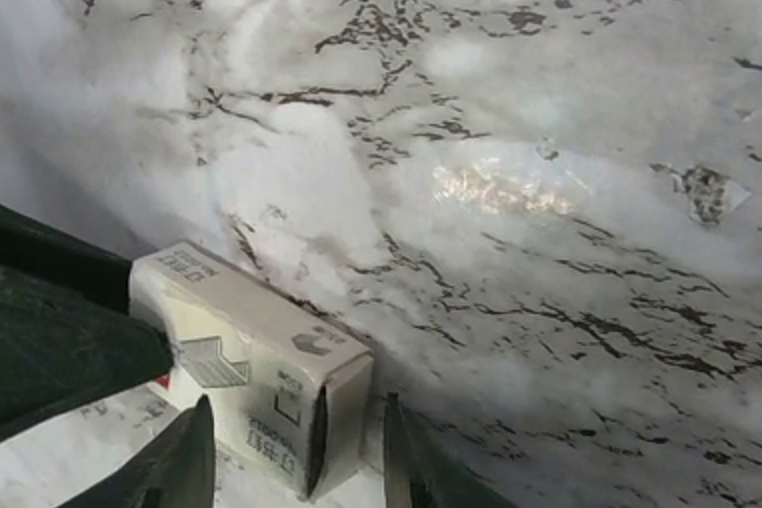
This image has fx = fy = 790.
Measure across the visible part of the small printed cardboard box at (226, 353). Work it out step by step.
Real size ≈ 5.9 cm
Edge pixels: (130, 291), (361, 439)
Size in the image = sqrt((361 - 130)^2 + (439 - 291)^2) = 274 px
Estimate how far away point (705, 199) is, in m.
0.099
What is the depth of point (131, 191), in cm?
18.4
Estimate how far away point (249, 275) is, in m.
0.166
